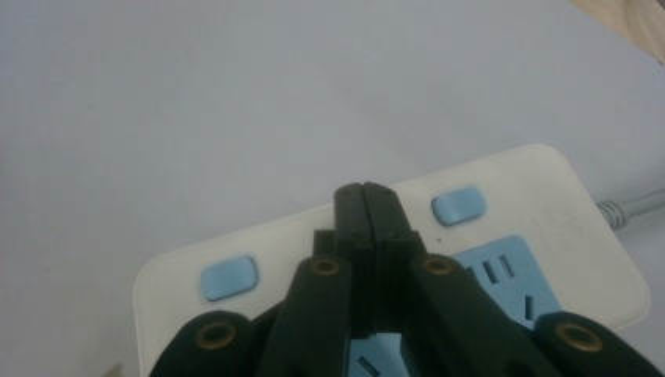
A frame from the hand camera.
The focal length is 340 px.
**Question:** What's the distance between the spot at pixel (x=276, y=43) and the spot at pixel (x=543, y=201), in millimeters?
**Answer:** 154 millimeters

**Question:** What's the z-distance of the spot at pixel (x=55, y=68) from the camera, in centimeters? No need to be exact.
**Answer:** 18 centimeters

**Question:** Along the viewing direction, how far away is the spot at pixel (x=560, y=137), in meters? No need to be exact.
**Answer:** 0.17 meters

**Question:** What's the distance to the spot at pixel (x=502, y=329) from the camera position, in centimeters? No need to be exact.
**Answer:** 5 centimeters

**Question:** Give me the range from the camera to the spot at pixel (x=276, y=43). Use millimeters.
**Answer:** 191 millimeters

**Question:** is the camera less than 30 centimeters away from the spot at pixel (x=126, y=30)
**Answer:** yep

